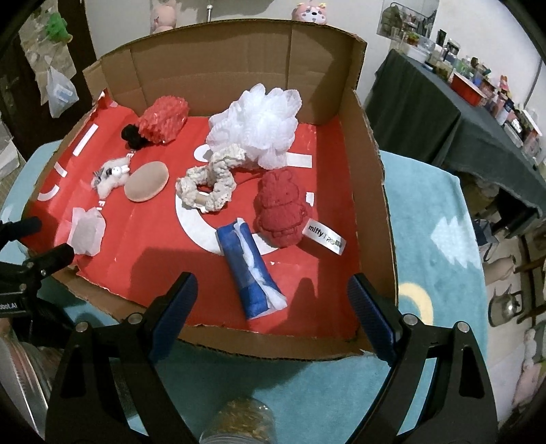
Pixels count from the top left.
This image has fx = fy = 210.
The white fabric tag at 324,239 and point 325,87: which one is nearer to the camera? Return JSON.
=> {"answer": "white fabric tag at 324,239"}
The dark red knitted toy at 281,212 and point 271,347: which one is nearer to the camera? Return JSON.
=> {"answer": "point 271,347"}
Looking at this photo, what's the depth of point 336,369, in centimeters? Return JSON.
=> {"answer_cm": 12.6}
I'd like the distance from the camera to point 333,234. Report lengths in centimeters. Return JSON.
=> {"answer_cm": 14.8}
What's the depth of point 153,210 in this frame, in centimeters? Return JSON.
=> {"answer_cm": 18.6}
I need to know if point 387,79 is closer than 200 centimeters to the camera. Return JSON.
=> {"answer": true}
